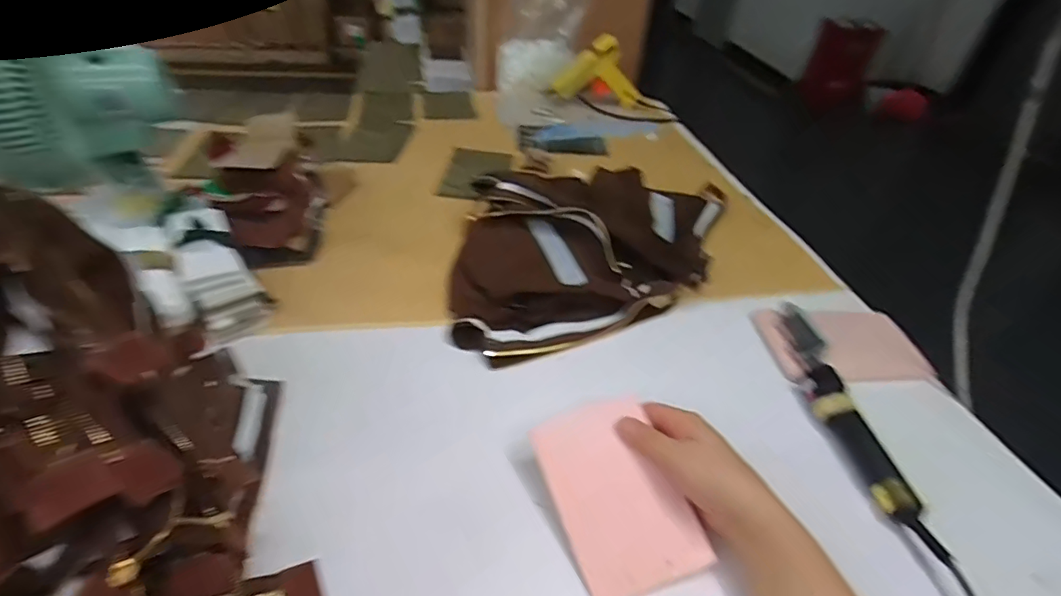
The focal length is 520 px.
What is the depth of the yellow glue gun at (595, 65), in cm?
115.5
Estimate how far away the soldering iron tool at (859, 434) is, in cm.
53.1
